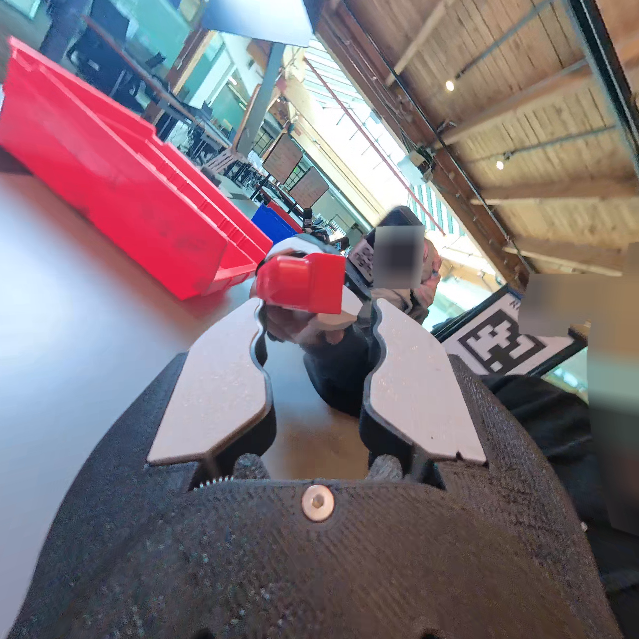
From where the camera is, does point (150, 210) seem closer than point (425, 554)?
No

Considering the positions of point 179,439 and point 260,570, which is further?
point 179,439

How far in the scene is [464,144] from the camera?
13.887 ft

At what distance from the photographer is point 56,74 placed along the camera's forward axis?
30.3 centimetres

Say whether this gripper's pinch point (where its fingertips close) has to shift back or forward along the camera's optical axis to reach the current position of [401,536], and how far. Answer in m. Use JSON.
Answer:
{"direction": "back", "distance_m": 0.098}

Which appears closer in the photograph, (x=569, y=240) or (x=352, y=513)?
(x=352, y=513)

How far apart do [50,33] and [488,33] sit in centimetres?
398.7

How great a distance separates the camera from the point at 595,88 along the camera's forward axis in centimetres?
240.0

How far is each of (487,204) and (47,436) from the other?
18.320 feet

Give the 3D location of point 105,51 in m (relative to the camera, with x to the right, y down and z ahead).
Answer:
(-1.902, -2.384, 2.384)

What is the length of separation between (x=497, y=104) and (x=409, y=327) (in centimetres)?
466.3

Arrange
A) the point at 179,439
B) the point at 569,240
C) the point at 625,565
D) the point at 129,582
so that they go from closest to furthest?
the point at 129,582 → the point at 179,439 → the point at 625,565 → the point at 569,240

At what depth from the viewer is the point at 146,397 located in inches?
2.93

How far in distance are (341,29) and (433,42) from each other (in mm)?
1602

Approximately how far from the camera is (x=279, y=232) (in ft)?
2.863

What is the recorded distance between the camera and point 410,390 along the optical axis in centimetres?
7.8

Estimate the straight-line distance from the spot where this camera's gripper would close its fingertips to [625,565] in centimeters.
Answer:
36.1

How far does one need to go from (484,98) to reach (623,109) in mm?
1888

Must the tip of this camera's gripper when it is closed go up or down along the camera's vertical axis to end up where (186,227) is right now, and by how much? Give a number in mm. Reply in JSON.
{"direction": "up", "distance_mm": 94}

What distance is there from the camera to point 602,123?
258.0 cm

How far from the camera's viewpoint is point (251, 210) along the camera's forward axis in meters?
1.371

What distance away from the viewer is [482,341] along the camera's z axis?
778 mm

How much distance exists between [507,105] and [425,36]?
119.6cm

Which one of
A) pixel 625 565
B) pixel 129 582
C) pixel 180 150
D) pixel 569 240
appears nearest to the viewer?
pixel 129 582

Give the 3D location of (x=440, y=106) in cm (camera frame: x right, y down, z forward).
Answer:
(182.1, -321.7, 404.6)

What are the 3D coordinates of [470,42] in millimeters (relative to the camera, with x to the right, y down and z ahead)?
(1658, -3044, 2945)

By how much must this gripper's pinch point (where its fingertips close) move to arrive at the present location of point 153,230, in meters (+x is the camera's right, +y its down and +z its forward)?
(-0.189, -0.092, 0.163)
